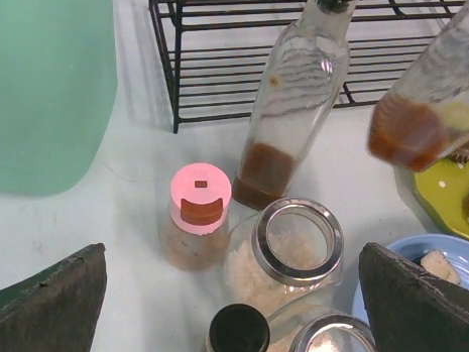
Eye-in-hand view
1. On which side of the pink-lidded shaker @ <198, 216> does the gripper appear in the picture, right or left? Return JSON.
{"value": "right"}
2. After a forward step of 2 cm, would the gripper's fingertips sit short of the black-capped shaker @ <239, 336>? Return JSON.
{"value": true}
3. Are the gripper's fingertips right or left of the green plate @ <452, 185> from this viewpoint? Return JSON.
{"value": "left"}
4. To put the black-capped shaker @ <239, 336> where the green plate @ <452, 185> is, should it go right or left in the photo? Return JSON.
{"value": "right"}
